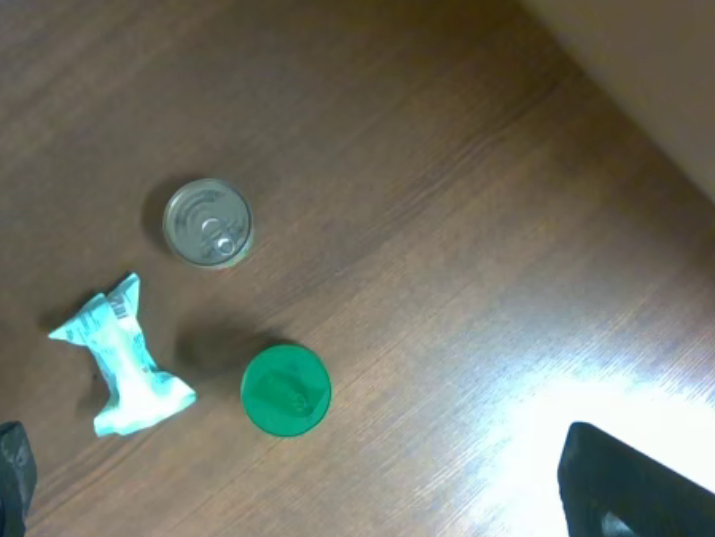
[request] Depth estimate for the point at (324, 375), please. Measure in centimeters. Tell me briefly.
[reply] Somewhere near 37.3 cm.
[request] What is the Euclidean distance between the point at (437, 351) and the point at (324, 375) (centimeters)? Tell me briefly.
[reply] I get 13.4 cm.
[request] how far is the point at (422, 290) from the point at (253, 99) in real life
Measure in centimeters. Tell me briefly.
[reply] I'd say 23.7 cm.
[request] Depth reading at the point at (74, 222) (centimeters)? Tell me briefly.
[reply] 44.2 cm, roughly.
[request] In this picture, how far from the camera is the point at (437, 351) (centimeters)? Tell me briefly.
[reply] Approximately 47.0 cm.
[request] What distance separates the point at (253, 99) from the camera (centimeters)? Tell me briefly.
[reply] I'd estimate 47.7 cm.
